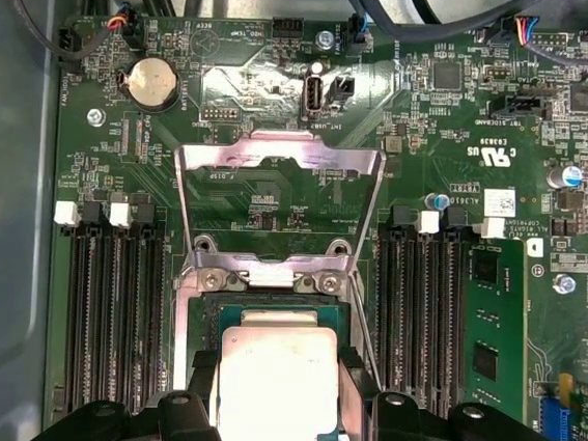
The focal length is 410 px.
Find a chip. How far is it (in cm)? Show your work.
Location: (485, 358)
Opposite edges: (485, 346), (485, 376)
Size in pixels = 376 - 346 = 30 px
Physical size ≈ 1.1 cm
Distance = focal length * physical size / size in pixels = 410 * 1.1 / 30 = 15.0 cm
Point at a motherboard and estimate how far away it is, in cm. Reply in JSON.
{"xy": [503, 137], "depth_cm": 17.1}
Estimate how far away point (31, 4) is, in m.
0.15
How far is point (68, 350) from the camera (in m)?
0.16
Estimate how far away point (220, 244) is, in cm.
16.8
